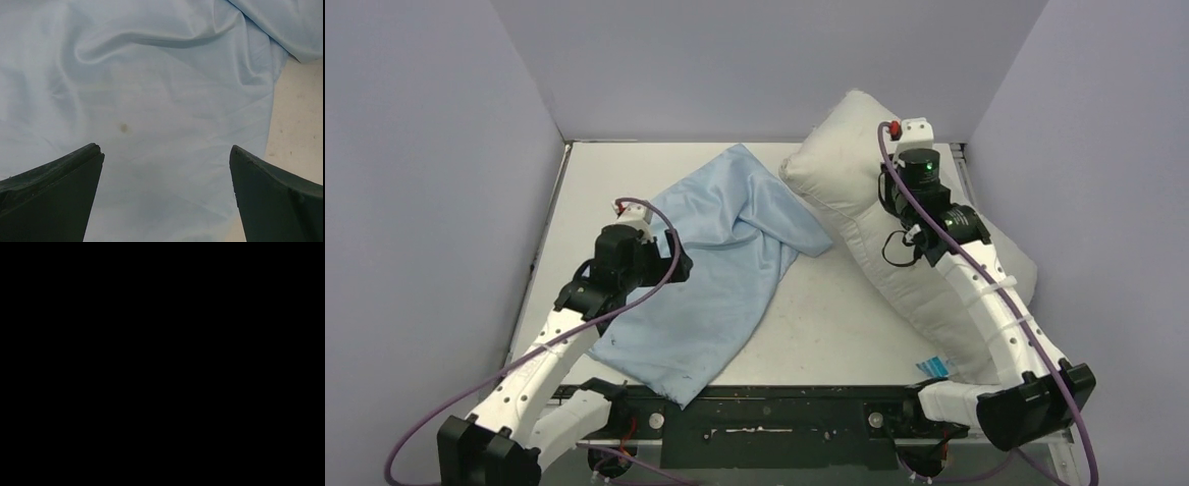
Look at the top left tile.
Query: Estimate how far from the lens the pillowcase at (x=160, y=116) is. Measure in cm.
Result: 30.5 cm
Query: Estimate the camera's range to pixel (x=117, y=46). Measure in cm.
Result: 29.0 cm
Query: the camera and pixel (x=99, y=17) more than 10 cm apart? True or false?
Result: true
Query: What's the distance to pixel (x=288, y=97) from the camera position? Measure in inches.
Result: 14.6 in
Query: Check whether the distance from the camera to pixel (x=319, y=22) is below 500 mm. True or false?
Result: true
